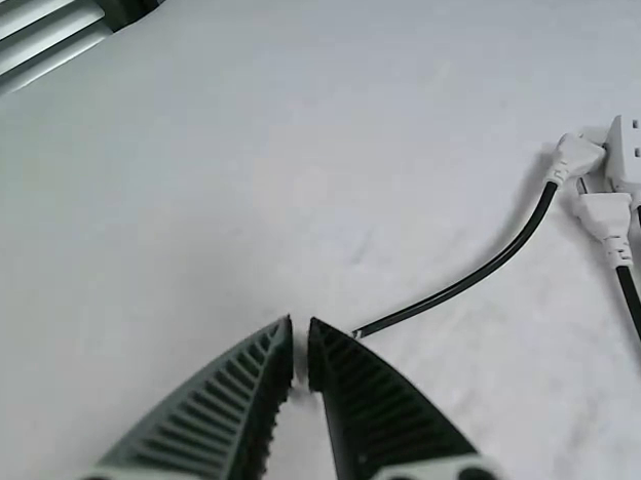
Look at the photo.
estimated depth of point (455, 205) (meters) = 0.232
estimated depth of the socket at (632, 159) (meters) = 0.224
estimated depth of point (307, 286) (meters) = 0.204
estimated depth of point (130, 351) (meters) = 0.193
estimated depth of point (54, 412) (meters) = 0.181
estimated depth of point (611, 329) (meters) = 0.185
